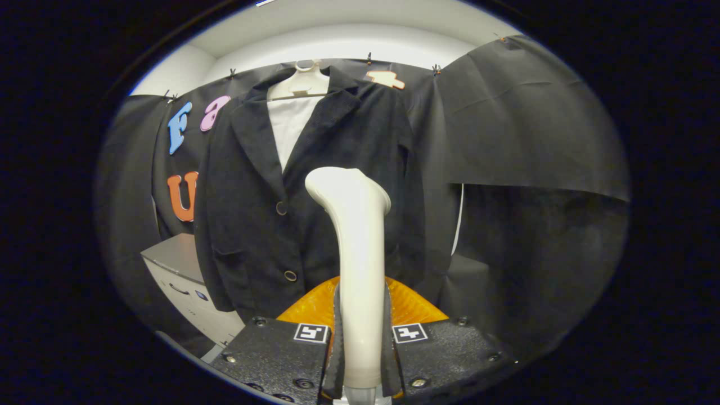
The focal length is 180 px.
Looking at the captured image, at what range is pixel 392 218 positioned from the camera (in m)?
0.28

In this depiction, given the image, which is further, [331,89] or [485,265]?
[485,265]

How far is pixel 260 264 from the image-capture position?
240 mm

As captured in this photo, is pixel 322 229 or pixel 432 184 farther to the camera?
pixel 432 184

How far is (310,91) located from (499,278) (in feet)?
2.97

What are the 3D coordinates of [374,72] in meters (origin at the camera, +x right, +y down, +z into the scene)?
(0.047, -0.757, 0.659)

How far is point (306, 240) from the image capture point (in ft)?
0.84

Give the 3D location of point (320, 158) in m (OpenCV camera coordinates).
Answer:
(-0.067, -0.081, 0.261)

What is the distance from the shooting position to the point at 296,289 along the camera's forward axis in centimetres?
24.6

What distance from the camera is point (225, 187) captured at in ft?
0.76

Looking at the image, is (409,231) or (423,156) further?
(423,156)

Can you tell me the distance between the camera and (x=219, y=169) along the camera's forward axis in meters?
0.23

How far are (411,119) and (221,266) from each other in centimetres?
92.0

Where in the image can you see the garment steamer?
(355, 247)

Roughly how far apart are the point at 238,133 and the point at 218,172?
8.5cm

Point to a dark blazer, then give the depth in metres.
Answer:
(296, 197), 0.257 metres

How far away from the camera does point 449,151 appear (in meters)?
0.72

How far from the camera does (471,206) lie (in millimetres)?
721

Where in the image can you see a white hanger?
[300, 81]

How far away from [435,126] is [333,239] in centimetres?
81.5
